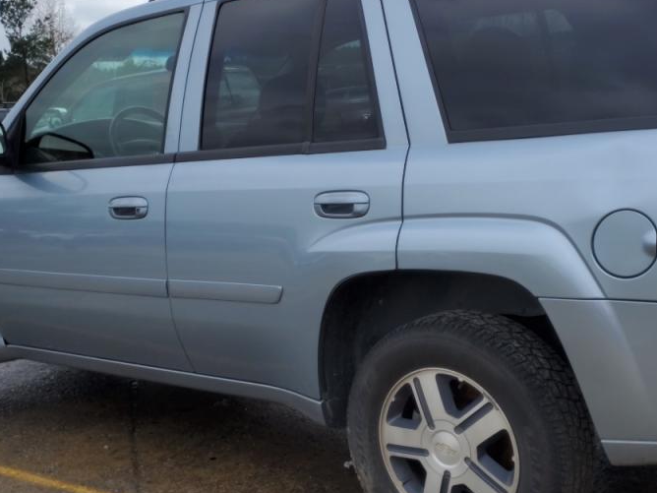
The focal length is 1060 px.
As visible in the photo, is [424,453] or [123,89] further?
[123,89]

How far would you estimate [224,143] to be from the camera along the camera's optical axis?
3748mm

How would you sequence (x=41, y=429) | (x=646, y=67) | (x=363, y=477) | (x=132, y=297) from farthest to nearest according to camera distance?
(x=41, y=429)
(x=132, y=297)
(x=363, y=477)
(x=646, y=67)

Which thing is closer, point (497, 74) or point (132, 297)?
point (497, 74)

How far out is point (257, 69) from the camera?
3.71 metres

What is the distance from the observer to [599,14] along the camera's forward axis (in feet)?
9.56

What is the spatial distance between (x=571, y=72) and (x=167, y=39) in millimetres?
1728

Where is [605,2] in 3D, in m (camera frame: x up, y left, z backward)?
(0.67, -0.76, -2.91)

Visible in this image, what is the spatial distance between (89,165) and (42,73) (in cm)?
72

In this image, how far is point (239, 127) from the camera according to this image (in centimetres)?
372

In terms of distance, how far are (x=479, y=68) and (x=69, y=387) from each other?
3408 millimetres

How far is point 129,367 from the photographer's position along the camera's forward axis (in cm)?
421

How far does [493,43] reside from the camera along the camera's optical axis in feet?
10.3

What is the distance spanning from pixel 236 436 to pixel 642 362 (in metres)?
2.38

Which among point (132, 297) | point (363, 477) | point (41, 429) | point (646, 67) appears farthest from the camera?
point (41, 429)

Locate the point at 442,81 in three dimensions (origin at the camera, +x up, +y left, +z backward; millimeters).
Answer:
(496, -342, -3177)

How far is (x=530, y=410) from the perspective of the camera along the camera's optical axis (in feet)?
9.48

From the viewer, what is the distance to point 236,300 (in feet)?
11.9

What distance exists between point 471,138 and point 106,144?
172cm

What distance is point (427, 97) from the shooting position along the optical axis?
10.5ft

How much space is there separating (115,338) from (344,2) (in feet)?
5.29

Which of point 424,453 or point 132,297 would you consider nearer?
point 424,453

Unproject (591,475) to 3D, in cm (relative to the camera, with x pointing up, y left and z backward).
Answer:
(-65, -74, -295)
